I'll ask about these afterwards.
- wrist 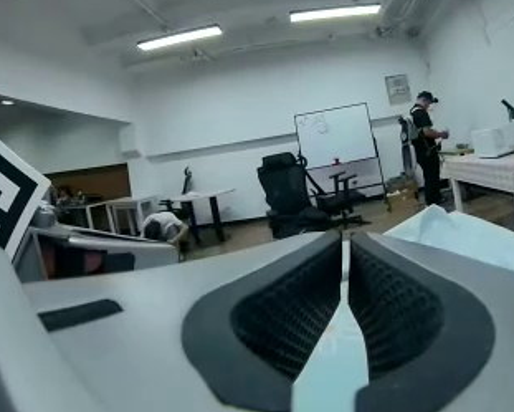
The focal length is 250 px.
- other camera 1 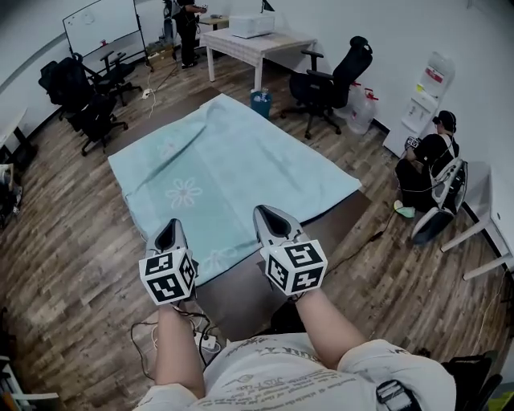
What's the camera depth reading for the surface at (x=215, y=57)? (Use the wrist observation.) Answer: I'd estimate 4.28 m.
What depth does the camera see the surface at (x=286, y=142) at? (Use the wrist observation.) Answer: 4.37 m or so.
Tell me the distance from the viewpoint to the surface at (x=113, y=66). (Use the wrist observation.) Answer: Roughly 4.11 m.
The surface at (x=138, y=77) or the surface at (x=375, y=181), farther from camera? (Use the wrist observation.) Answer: My answer is the surface at (x=138, y=77).
